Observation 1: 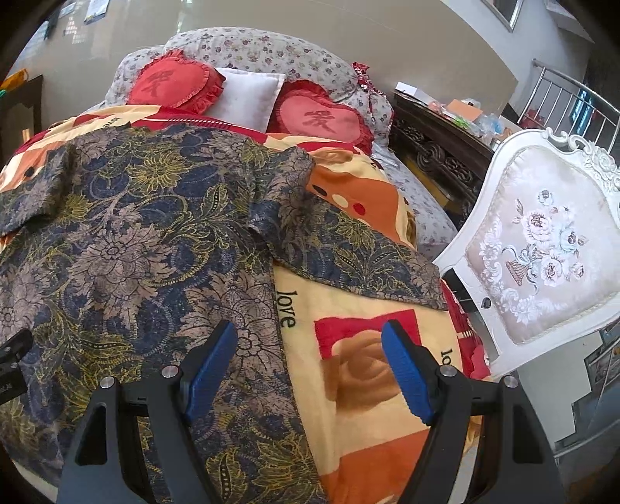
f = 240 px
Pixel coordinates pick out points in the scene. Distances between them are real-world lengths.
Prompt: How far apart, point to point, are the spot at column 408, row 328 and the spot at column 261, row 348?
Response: They're about 8.3 inches apart.

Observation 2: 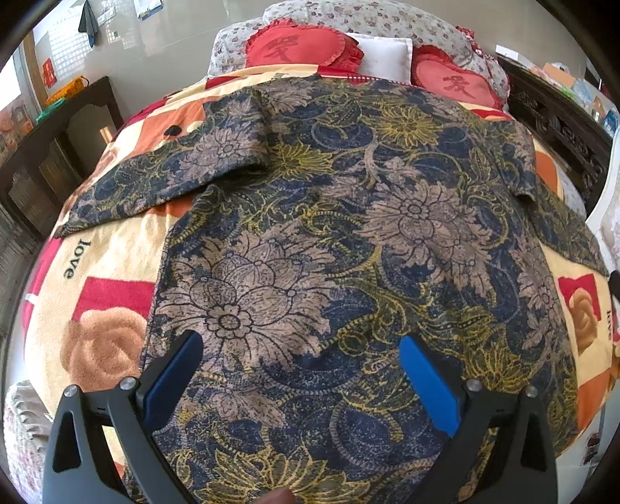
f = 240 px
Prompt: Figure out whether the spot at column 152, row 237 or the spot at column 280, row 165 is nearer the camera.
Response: Should be the spot at column 152, row 237.

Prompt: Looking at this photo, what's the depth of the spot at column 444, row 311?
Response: Maybe 5.9 inches.

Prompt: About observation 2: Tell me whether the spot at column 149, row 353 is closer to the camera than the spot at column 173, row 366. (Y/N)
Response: N

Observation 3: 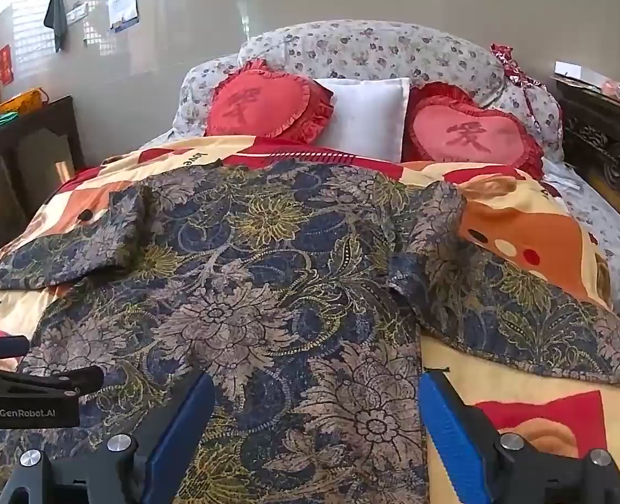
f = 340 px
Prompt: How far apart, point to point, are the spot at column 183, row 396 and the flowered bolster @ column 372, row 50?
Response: Roughly 44.5 inches in a straight line.

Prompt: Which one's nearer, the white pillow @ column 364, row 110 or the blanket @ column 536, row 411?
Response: Pretty sure it's the blanket.

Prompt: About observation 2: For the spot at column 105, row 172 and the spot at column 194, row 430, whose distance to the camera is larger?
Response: The more distant is the spot at column 105, row 172.

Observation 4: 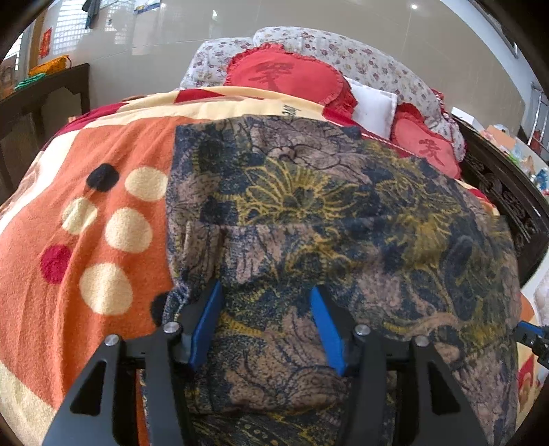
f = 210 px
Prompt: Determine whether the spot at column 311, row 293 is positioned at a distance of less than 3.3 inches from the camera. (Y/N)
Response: N

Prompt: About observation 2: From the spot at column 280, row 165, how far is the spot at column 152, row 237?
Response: 6.6 inches or so.

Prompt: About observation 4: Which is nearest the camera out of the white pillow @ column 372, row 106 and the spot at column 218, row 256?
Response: The spot at column 218, row 256, I think.

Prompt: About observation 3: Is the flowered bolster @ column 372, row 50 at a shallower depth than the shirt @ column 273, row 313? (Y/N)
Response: N

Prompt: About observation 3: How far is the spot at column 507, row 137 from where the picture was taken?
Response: About 32.0 inches from the camera.

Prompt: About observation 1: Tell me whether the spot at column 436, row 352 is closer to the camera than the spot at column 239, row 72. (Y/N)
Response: Y

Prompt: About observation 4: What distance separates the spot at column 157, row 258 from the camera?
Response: That's 4.5 inches.

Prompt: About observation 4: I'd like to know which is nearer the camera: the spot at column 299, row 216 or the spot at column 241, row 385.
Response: The spot at column 241, row 385 is closer.

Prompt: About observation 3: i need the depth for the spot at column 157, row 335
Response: The depth is 12.2 inches.

